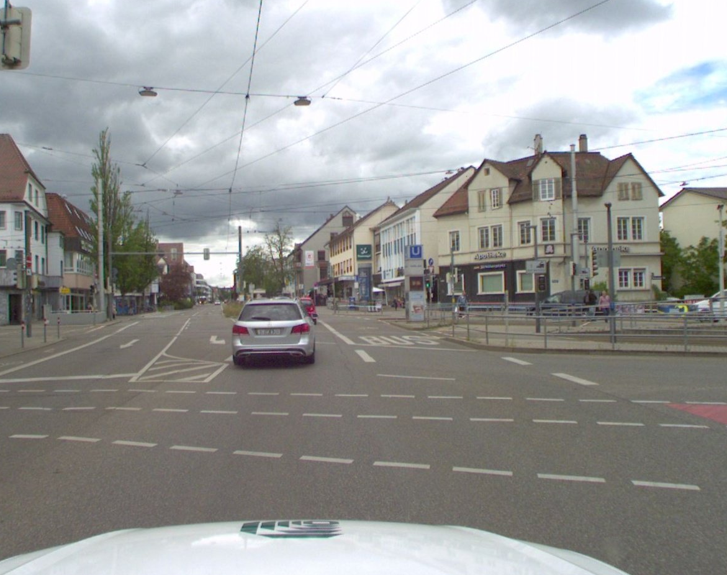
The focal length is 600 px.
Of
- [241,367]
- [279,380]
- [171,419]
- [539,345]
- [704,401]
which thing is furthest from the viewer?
[539,345]

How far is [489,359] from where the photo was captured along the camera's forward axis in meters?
14.4

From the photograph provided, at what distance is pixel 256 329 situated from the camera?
1220cm

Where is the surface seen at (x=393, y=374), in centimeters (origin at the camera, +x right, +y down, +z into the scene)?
(47, 162, 1154)

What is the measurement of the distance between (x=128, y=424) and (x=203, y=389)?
286cm

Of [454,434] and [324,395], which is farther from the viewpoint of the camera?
[324,395]

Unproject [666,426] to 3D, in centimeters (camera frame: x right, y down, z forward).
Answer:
(333, 154, 733)

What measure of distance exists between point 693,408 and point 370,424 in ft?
14.1

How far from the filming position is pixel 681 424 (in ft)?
24.3

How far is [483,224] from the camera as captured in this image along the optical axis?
5289cm

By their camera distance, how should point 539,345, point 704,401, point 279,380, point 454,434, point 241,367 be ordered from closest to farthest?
point 454,434
point 704,401
point 279,380
point 241,367
point 539,345

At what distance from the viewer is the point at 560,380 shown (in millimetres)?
10990

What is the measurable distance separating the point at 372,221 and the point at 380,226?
3.24 m

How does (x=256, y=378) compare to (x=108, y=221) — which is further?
(x=108, y=221)

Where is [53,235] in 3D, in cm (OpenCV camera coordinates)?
(-3010, -496, 5429)

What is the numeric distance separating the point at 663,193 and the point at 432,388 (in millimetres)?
46836

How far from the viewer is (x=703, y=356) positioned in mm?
14990

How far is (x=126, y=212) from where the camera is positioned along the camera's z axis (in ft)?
216

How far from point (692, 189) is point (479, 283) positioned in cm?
2267

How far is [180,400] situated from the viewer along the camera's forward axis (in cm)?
870

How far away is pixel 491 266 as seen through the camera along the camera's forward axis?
5232 centimetres

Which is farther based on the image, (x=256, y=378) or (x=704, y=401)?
(x=256, y=378)

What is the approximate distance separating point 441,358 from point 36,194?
160ft
